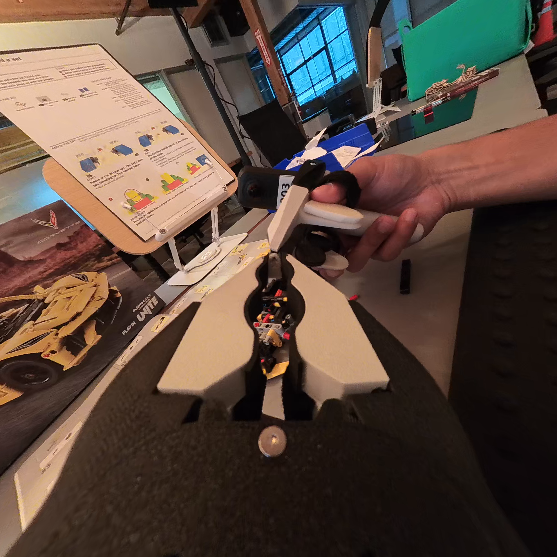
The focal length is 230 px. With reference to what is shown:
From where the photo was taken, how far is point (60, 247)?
395 millimetres

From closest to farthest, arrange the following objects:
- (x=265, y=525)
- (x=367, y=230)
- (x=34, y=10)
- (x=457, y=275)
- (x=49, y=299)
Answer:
1. (x=265, y=525)
2. (x=367, y=230)
3. (x=457, y=275)
4. (x=49, y=299)
5. (x=34, y=10)

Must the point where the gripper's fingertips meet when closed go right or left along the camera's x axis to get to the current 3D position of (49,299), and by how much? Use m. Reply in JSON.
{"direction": "left", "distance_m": 0.366}

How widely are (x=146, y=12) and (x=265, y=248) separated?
5.21 meters

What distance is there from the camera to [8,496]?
0.904 ft

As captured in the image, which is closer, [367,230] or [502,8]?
[367,230]

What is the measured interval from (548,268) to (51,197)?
4714 mm

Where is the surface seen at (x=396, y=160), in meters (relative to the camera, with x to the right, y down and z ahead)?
(0.106, -0.106, 0.210)

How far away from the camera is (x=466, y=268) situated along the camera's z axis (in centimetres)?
22.1

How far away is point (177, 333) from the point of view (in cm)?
8.0

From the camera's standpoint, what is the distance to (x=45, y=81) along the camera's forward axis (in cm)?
46.8

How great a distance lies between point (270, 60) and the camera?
3.69m

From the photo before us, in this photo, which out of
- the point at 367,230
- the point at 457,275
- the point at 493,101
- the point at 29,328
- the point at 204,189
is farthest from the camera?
the point at 493,101

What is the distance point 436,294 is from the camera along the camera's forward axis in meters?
0.23

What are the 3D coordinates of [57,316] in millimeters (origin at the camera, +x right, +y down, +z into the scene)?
(-356, 62, 377)

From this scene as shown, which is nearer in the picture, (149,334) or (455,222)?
(455,222)

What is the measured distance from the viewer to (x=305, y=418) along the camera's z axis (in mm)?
186

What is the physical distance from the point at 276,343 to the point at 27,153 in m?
4.75

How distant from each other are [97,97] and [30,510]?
2.292 feet

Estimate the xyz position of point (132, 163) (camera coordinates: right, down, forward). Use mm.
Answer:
(-310, -244, 495)

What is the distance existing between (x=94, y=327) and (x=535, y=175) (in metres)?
0.61

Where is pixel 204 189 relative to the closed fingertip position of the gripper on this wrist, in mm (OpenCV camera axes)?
(-178, -199, 406)

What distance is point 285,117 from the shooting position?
1.60 metres

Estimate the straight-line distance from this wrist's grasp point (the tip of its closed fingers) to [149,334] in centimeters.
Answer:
35.7

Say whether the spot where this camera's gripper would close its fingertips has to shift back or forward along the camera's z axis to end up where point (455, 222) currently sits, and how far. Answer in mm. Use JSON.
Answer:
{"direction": "forward", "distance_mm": 141}

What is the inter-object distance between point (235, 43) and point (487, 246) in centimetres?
661.7

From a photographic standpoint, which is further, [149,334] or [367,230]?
[149,334]
